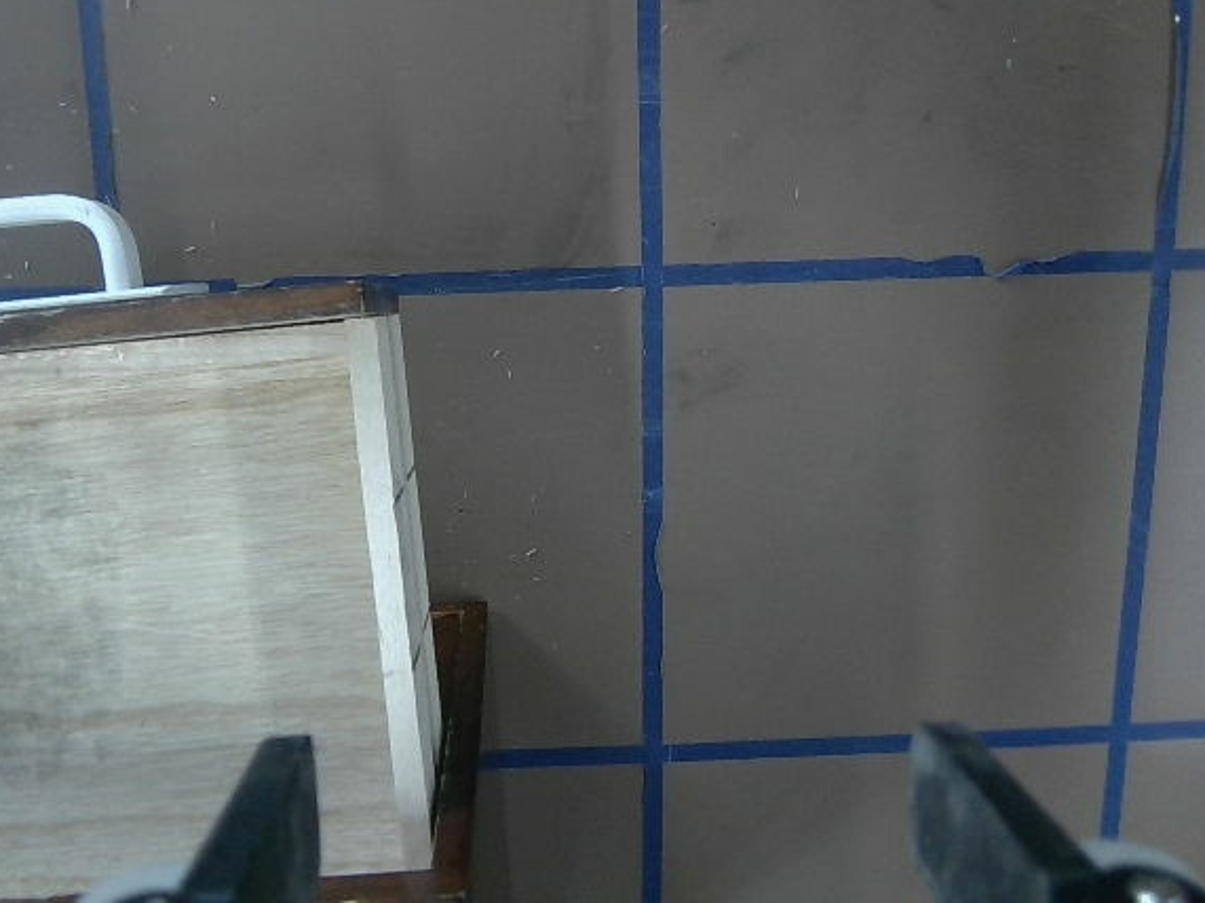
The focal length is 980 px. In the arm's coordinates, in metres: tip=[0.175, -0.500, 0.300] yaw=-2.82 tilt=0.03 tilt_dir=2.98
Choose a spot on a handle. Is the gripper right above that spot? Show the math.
Handle: pixel (15, 212)
Going straight down, the gripper lands at: (546, 446)
Offset right in the picture ≈ -0.162 m
Offset up in the picture ≈ 0.102 m
Picture right, in the arm's axes = (cos(yaw), sin(yaw)) = (cos(-2.82), sin(-2.82)) = (-0.949, -0.316)
Picture up, in the arm's axes = (-sin(yaw), cos(yaw)) = (0.316, -0.949)
Move = offset right × picture right + offset up × picture up = -0.162 × (-0.949, -0.316) + 0.102 × (0.316, -0.949) = (0.186, -0.046) m
Target = tip + move = (0.175, -0.500) + (0.186, -0.046) = (0.361, -0.546) m
Length of the move = √(0.186² + (-0.046)²) = 0.192 m
Lined up (within 0.02 m)? 0.192 ≥ 0.02, so no
